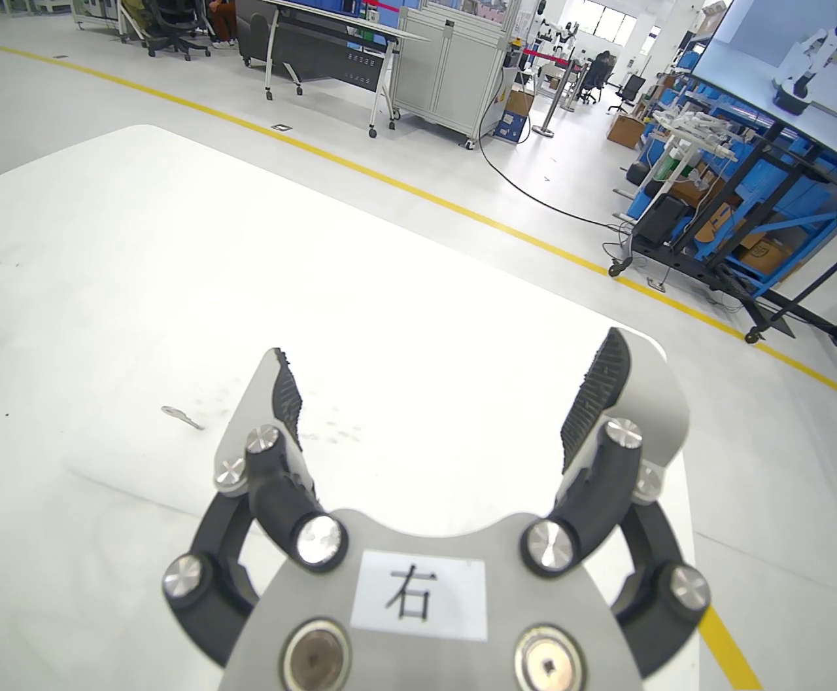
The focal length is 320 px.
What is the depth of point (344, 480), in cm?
25.0
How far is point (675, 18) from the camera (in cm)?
466.2
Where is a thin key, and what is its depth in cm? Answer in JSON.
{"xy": [167, 409], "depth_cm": 25.3}
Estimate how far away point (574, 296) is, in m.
1.73
